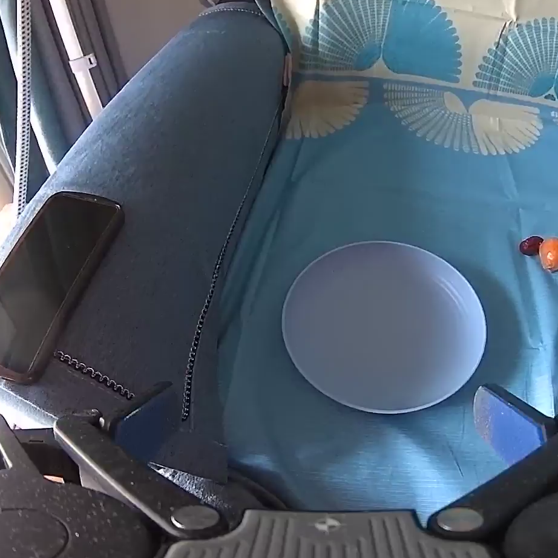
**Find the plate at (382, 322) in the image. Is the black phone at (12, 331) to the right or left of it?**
Left

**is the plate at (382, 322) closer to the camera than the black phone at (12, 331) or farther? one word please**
Farther

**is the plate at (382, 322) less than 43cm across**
Yes

